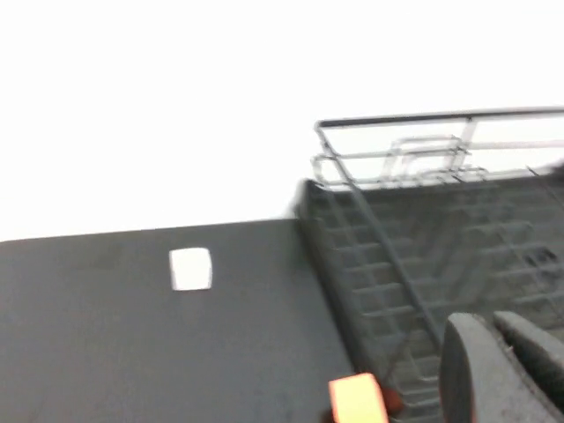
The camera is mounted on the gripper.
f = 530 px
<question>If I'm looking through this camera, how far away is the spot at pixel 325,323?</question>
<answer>58.3cm</answer>
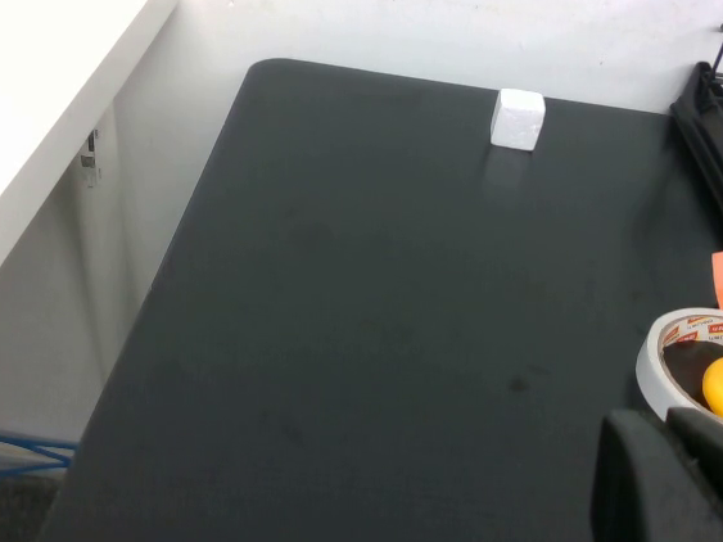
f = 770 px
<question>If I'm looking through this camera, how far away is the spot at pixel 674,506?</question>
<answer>8.4cm</answer>
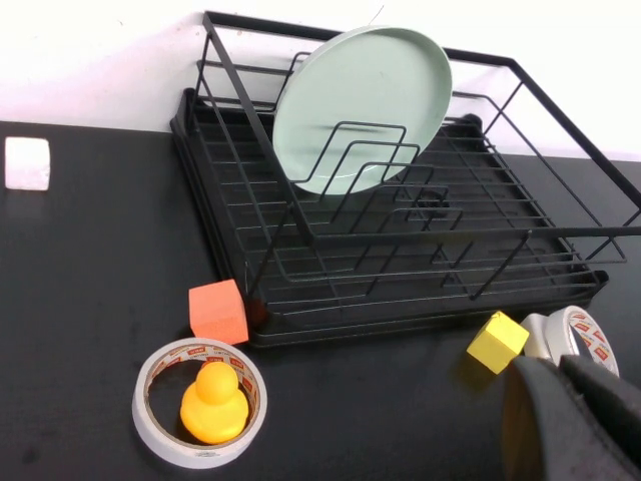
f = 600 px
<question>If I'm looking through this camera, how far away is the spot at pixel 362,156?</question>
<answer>67.1cm</answer>
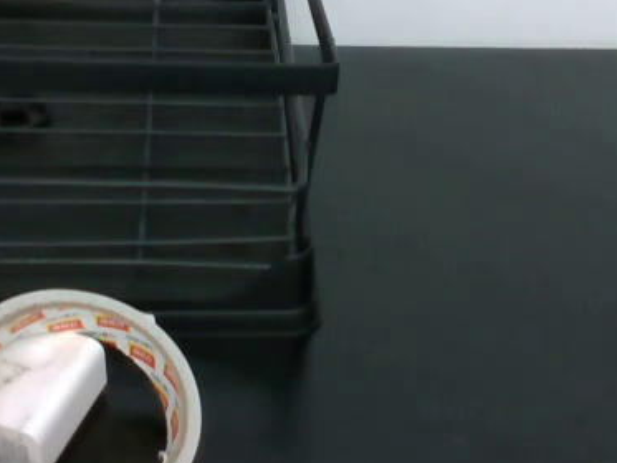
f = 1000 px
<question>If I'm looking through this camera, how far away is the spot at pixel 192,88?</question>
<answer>37.5cm</answer>
